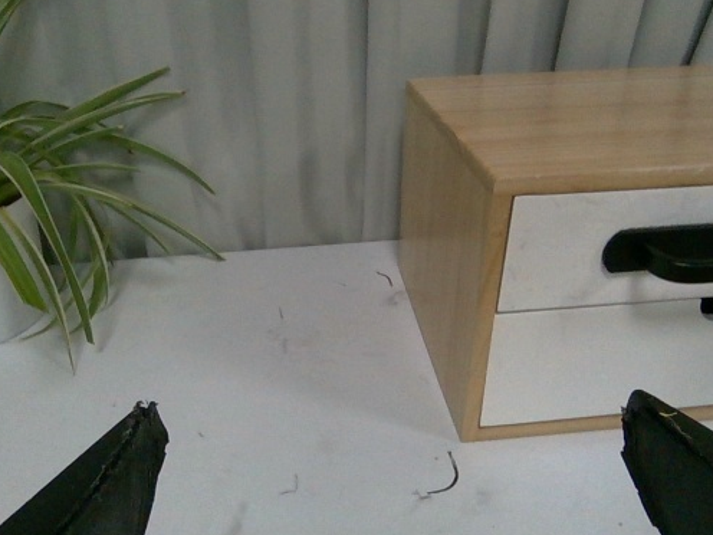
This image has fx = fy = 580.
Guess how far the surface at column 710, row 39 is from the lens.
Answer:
Depth: 597 millimeters.
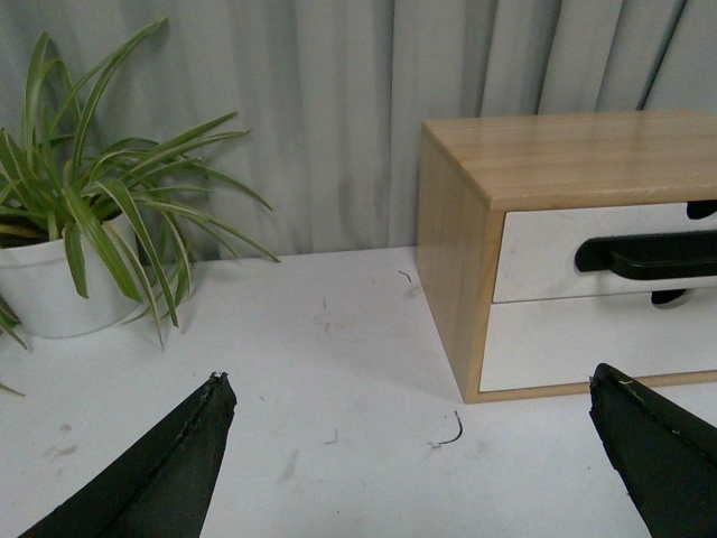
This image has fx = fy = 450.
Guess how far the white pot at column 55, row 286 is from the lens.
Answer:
Depth: 487 millimeters.
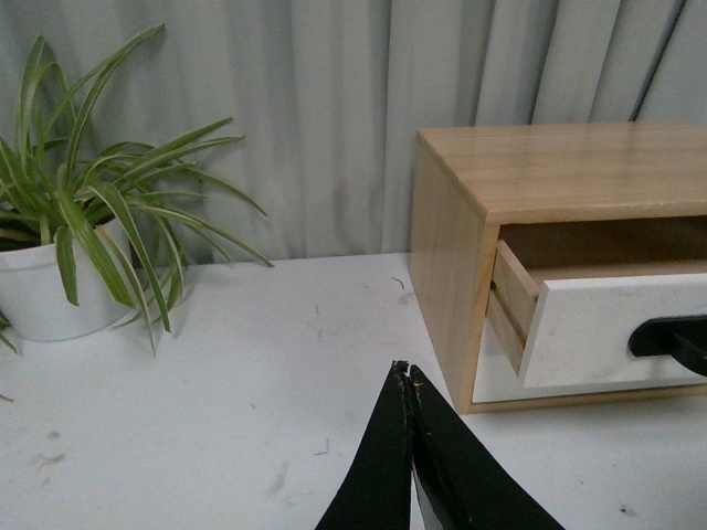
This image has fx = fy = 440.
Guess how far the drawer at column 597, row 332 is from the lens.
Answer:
Depth: 264 millimeters.
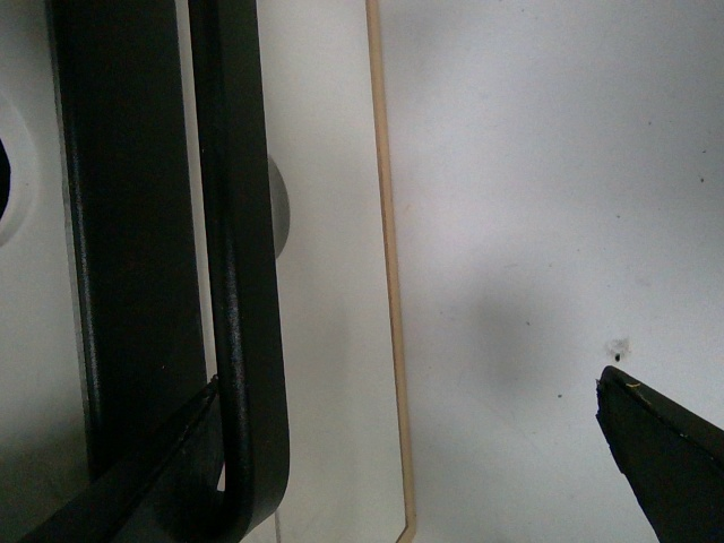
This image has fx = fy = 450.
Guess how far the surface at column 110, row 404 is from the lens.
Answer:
Depth: 89 millimeters.
